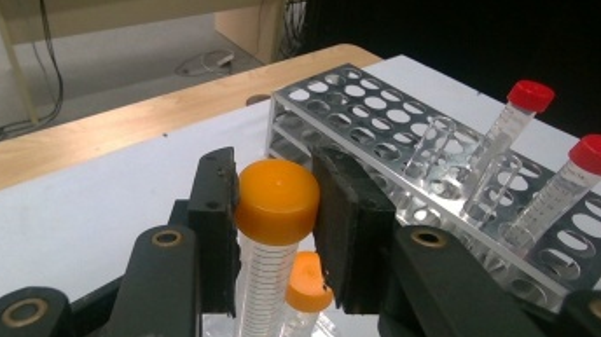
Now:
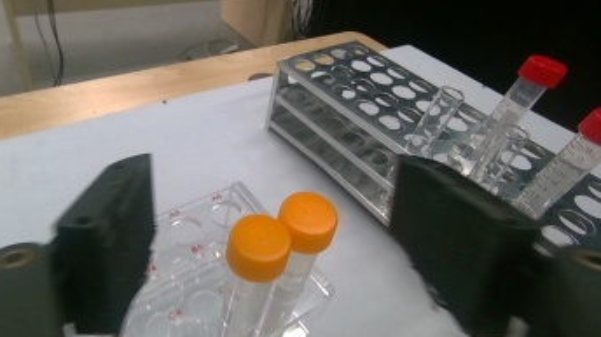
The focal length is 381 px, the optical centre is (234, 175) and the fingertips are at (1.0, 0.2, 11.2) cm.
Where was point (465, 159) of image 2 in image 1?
[462, 183]
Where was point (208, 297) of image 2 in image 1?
out of view
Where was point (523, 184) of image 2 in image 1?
[520, 206]
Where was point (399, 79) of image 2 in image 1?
[393, 102]
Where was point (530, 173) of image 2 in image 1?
[527, 194]
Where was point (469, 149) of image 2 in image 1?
[465, 172]
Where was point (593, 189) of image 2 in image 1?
[591, 205]
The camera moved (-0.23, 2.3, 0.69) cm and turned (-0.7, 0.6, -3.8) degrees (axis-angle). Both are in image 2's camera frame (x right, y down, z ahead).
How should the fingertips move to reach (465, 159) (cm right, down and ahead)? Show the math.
Same point in image 1: (462, 183)
Lens distortion: small
Without the rotation = (462, 183) rotated by (0.7, -0.6, 3.8) degrees = (456, 193)
Shift in y = 193 - 159 = 34 px
Pixels from centre = 193 - 175 = 18 px
Depth = (focal length × move down - pixels from centre × move ahead) / shift = (381 × 2.3 - 18 × 0.69) / 34 = (876.3 - 12.42) / 34 = 863.88 / 34 = 25.4 cm
Right of the camera ≈ 15.6 cm
Down from the camera ≈ -1.0 cm
From the fingertips = (right, down, depth) - fingertips = (15.6, -1.0, 25.4) - (1.0, 0.2, 11.2) = (14.6, -1.2, 14.2) cm
Would closing now pinch that exact spot? no
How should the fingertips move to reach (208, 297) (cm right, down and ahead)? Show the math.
Same point in image 1: out of view, so can't triangulate
Depth ≈ 16.0 cm
Right of the camera = (x - centre x) × depth / focal length = (208 - 234) × 16.0 / 381 = -1.1 cm
Down from the camera = (y - centre y) × depth / focal length = (297 - 175) × 16.0 / 381 = 5.1 cm
From the fingertips = (right, down, depth) - fingertips = (-1.1, 5.1, 16.0) - (1.0, 0.2, 11.2) = (-2.1, 4.9, 4.8) cm
Would closing now pinch that exact spot? no
